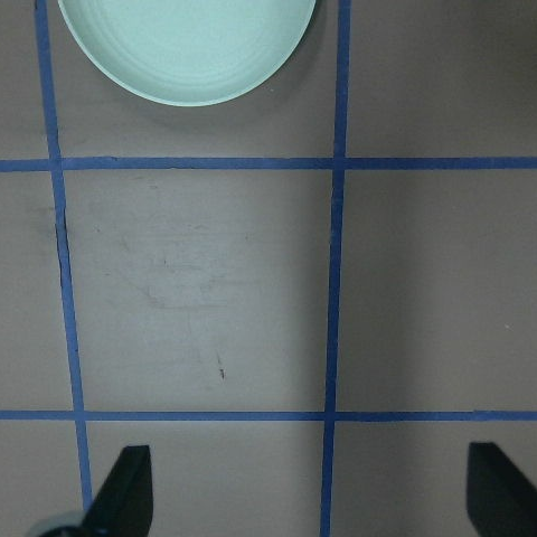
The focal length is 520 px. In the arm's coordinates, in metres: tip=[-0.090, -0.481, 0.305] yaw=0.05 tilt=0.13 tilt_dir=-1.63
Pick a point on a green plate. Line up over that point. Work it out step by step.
Green plate: pixel (181, 53)
Going straight down, the gripper lands at: (284, 254)
Error right in the picture ≈ -0.082 m
Error up in the picture ≈ 0.167 m
Picture right, in the arm's axes = (cos(yaw), sin(yaw)) = (cos(0.05), sin(0.05)) = (0.999, 0.050)
Picture up, in the arm's axes = (-sin(yaw), cos(yaw)) = (-0.050, 0.999)
Move = error right * picture right + error up * picture up = -0.082 * (0.999, 0.050) + 0.167 * (-0.050, 0.999) = (-0.090, 0.163) m
Goal = tip + move = (-0.090, -0.481) + (-0.090, 0.163) = (-0.180, -0.318) m
Length of the move = sqrt((-0.090)^2 + 0.163^2) = 0.186 m
Lined up before moving (within 0.02 m)? 0.186 >= 0.02, so no
